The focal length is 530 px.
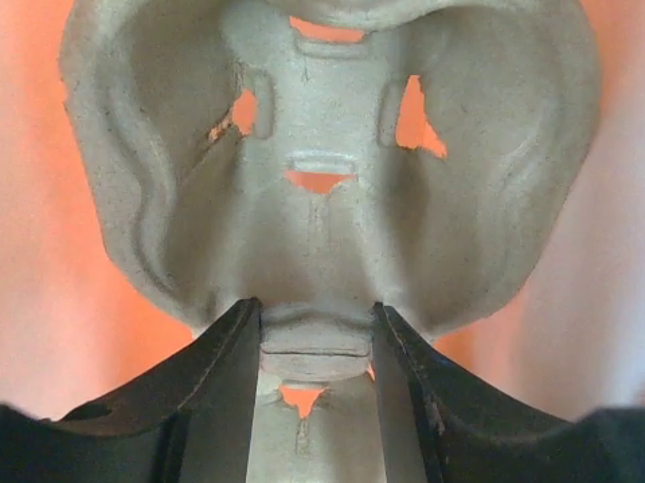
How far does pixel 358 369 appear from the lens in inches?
6.21

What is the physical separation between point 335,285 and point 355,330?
0.54 inches

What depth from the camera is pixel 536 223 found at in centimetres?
11.9

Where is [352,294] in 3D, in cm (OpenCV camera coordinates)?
(0.8, 1.5, 14.6)

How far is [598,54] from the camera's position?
0.313 feet

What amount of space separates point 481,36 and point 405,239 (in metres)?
0.06

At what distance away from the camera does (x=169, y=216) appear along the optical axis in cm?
12.1

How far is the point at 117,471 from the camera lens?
4.8 centimetres

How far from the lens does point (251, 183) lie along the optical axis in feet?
0.49

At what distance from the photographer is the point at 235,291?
0.476ft

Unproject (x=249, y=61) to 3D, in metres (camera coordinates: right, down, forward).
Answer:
(-0.018, -0.044, 0.130)

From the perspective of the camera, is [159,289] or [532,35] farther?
[159,289]

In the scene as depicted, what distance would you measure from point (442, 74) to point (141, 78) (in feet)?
0.22

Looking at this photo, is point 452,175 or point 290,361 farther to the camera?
point 290,361

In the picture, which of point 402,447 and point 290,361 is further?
point 290,361

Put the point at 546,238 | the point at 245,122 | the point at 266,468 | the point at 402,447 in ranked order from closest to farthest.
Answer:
the point at 402,447, the point at 546,238, the point at 245,122, the point at 266,468

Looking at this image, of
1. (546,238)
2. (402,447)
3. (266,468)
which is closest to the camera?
(402,447)

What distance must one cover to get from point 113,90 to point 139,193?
23mm

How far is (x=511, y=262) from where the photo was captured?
0.13 metres

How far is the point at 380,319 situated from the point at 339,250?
28mm

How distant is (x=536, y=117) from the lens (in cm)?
10.5

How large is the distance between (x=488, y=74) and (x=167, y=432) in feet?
0.31

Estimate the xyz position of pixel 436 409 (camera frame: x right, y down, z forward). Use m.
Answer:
(0.016, 0.024, 0.076)
